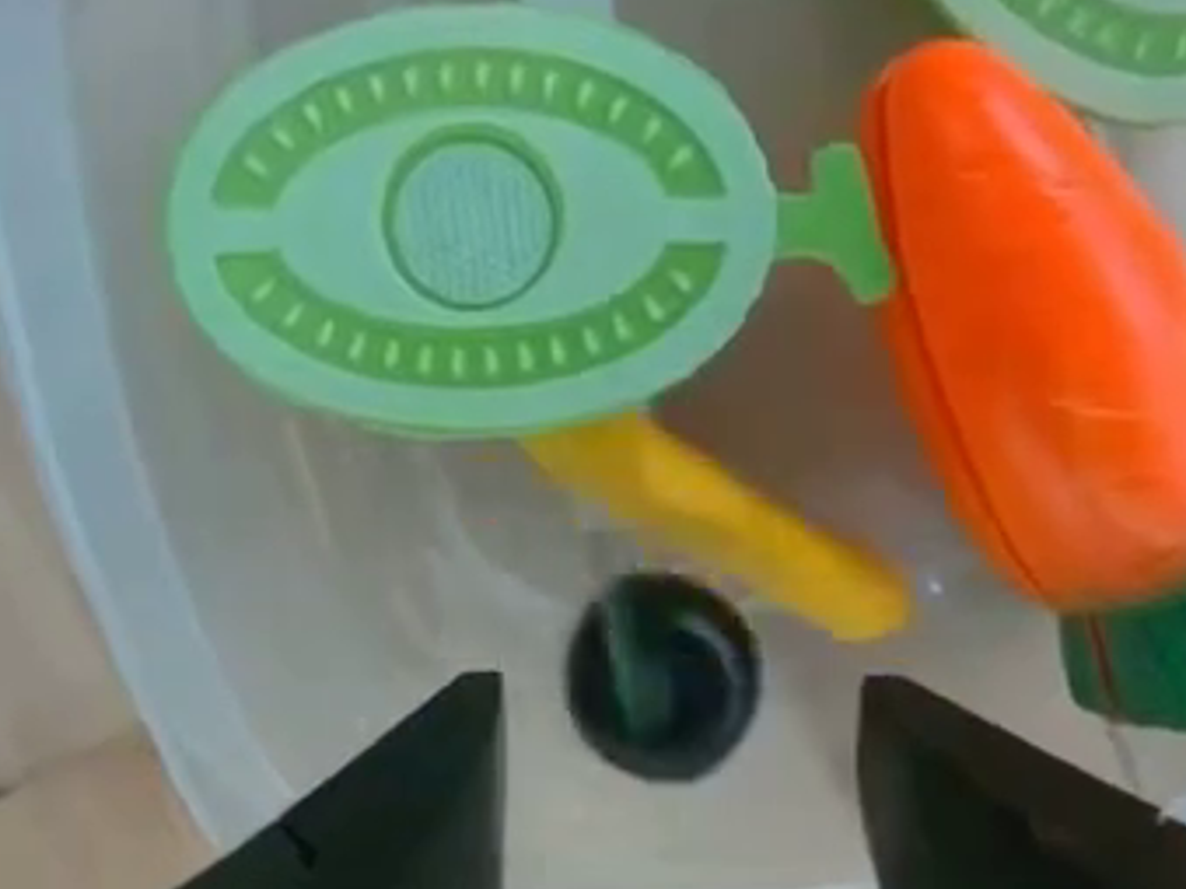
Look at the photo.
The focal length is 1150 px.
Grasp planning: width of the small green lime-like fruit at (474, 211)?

1.9 inches

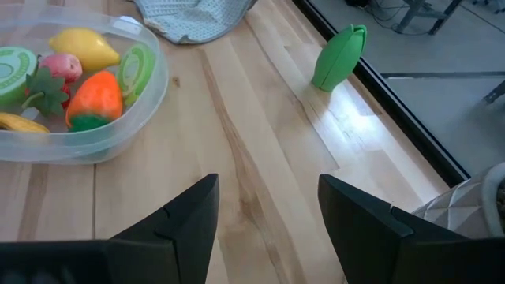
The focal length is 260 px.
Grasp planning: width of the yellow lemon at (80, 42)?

1.3 inches

